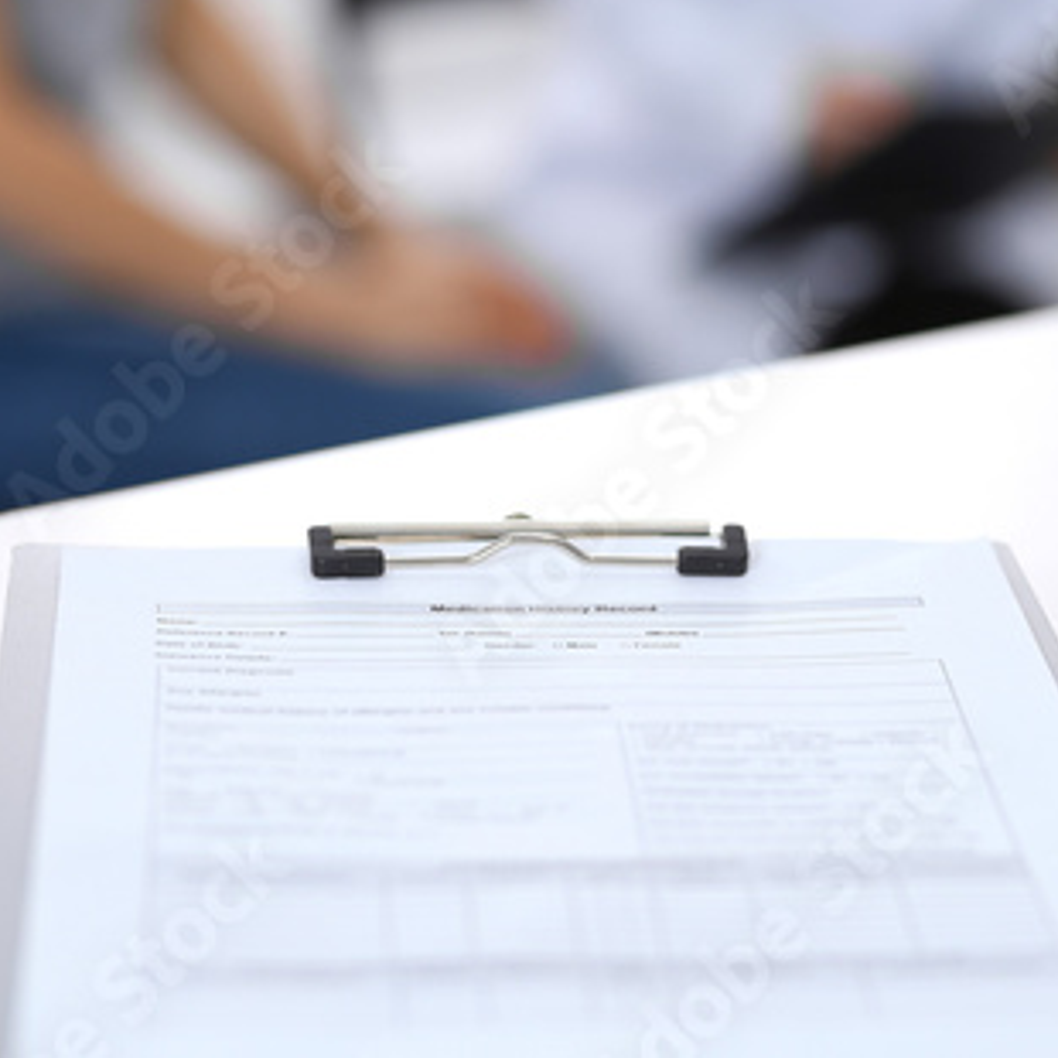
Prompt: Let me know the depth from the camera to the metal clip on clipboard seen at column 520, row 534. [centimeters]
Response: roughly 91.9 cm

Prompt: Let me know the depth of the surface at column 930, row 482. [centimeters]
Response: roughly 104.5 cm

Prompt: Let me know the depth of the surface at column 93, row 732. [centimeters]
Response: roughly 82.2 cm

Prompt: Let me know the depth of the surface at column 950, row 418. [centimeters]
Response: roughly 110.2 cm

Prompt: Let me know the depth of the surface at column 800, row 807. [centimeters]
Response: roughly 81.3 cm

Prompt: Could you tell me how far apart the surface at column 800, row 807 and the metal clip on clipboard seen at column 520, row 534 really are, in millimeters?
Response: roughly 135 mm

